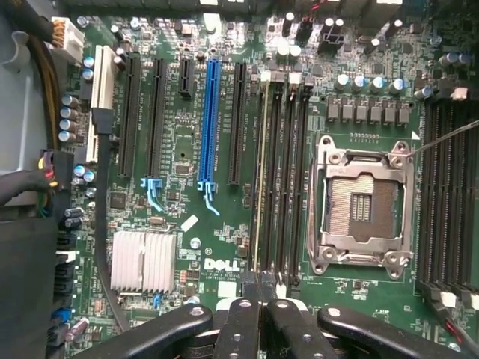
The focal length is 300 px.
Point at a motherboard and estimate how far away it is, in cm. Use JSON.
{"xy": [248, 198], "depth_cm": 22.1}
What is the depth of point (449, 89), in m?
0.201
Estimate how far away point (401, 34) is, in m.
0.223
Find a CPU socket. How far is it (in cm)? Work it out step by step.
Pixel: (360, 194)
Opposite edges: (358, 265), (364, 151)
Apparent size = sqrt((364 - 358)^2 + (265 - 151)^2) = 114 px
Actual size: about 8.4 cm
Distance from the camera = focal length * actual size / apparent size = 300 * 8.4 / 114 = 22.1 cm
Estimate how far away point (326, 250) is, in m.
0.214
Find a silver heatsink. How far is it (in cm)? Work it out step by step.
Pixel: (144, 256)
Opposite edges: (112, 260), (174, 263)
Apparent size = sqrt((174 - 112)^2 + (263 - 260)^2) = 62 px
Actual size: about 4.5 cm
Distance from the camera = focal length * actual size / apparent size = 300 * 4.5 / 62 = 21.8 cm
